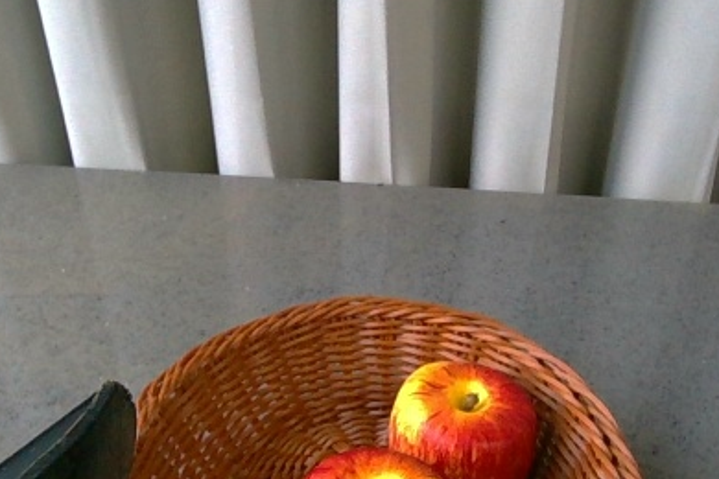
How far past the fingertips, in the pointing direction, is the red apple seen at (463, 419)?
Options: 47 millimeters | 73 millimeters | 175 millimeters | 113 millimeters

175 millimeters

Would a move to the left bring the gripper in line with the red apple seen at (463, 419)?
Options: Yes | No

No

